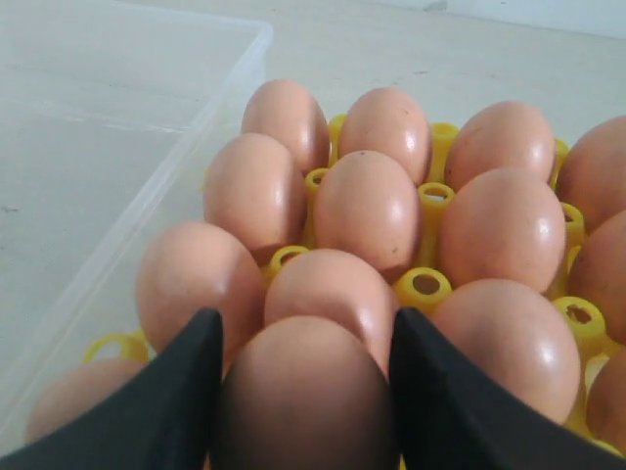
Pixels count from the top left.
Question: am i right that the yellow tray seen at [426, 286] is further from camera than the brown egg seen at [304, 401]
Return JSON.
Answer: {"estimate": true}

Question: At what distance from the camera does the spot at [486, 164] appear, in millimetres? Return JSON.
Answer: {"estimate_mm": 197}

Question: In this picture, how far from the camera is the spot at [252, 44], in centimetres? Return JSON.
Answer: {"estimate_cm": 27.2}

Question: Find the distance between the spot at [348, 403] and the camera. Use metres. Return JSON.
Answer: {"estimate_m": 0.092}

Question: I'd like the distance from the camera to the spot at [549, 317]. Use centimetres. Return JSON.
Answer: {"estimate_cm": 13.6}

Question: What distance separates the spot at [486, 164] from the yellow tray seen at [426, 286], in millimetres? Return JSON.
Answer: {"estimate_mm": 60}

